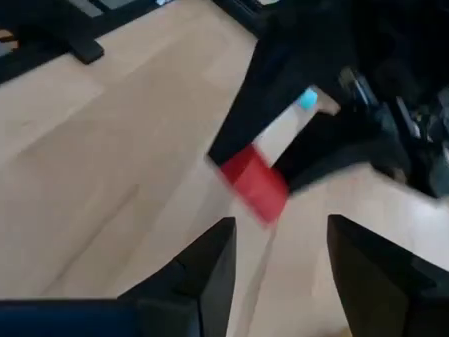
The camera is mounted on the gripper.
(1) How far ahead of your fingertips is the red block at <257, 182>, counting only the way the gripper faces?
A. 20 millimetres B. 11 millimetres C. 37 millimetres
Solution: C.
